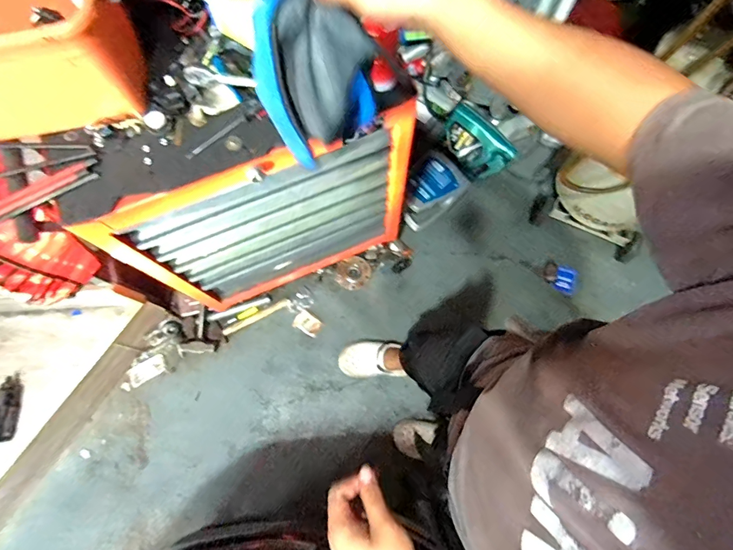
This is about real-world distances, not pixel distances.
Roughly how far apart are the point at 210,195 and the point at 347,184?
1.116 ft

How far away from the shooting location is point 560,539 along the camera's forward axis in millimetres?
265

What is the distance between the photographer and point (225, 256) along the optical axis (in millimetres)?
1039

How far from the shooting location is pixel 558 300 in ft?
5.040

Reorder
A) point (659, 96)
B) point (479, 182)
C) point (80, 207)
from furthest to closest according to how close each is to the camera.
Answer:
point (479, 182) → point (80, 207) → point (659, 96)

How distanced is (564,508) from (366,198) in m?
0.933

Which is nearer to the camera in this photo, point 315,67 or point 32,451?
point 315,67

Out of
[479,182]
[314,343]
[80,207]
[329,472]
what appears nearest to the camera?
[80,207]

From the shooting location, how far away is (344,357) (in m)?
1.382

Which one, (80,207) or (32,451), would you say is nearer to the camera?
(80,207)

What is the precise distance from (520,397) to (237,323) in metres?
1.278

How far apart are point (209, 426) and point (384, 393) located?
0.613 meters

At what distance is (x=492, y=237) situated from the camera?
1621 millimetres

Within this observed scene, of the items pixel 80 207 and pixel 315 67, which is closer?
pixel 315 67

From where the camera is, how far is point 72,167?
68.8 centimetres

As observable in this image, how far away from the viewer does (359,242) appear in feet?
4.576

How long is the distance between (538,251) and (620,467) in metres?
1.465

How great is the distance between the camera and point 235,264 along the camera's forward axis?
110.0 cm

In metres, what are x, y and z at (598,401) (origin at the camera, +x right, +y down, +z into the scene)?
(0.158, 0.086, 0.272)

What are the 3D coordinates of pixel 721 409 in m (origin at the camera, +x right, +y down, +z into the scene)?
(0.179, 0.068, 0.201)

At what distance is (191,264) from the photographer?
99.4cm

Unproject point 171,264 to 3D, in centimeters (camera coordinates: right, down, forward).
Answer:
(-46.9, -2.5, 95.8)

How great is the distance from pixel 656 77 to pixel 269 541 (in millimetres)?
974
